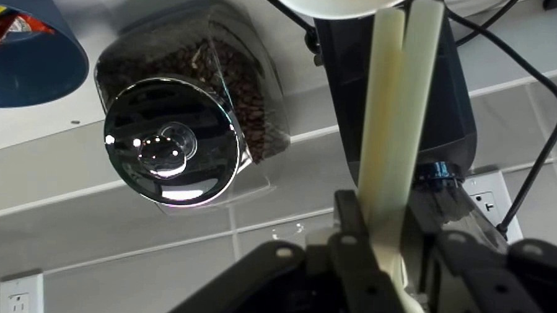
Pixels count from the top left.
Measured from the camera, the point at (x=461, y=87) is 35.6 cm away.
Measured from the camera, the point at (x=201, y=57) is 43.7 cm away.
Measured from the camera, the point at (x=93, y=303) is 66.0 cm away.
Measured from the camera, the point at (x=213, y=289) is 10.5 cm away.
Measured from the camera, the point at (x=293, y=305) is 11.9 cm away.
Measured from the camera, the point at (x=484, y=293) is 9.4 cm away.
